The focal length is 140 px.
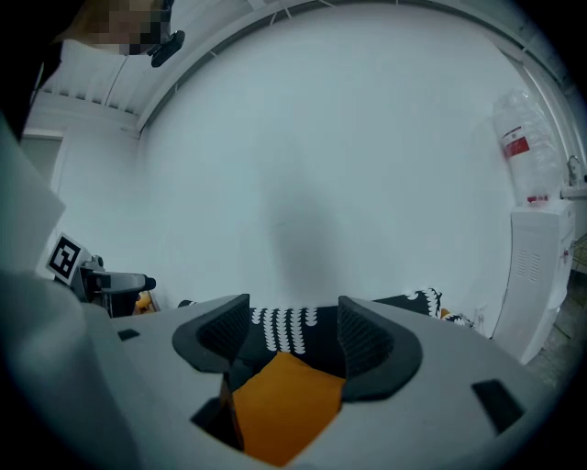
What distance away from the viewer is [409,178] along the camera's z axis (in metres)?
0.35

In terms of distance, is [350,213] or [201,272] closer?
[350,213]

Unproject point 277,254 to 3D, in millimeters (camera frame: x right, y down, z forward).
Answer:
(-65, 85, 497)

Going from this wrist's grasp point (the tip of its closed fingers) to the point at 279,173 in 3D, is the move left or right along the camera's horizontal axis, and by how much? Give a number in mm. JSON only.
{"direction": "left", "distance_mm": 50}

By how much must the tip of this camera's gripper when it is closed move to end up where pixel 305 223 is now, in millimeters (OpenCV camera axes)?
(42, -79, 353)

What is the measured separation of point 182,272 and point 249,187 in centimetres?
70.0

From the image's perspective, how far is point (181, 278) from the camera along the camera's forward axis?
715mm

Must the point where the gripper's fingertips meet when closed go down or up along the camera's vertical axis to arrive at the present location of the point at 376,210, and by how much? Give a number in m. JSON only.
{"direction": "up", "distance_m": 0.117}

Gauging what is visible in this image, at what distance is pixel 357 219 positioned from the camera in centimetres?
41.1

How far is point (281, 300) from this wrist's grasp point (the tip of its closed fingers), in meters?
0.45

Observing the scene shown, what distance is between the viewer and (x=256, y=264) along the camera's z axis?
528 mm

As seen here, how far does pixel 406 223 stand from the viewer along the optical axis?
36.4 cm

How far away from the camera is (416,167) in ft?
1.11

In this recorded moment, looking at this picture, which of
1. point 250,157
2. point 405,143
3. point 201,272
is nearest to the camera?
point 405,143

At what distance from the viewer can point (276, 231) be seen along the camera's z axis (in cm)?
49.2

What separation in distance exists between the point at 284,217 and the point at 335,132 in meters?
0.34

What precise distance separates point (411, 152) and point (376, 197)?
0.21m

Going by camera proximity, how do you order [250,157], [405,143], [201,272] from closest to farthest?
1. [405,143]
2. [250,157]
3. [201,272]

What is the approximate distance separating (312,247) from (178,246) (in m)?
0.80

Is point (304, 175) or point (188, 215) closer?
point (304, 175)

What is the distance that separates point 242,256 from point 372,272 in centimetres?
48.6

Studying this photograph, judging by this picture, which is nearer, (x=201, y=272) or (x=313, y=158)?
(x=313, y=158)

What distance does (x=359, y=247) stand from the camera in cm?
41.3

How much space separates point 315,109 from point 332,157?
0.21 m

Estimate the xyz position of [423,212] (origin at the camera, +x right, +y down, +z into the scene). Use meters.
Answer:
(0.403, -0.060, 0.345)

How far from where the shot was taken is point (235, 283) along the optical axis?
0.57 m

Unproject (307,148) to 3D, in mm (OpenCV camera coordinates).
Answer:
(43, -288, 438)
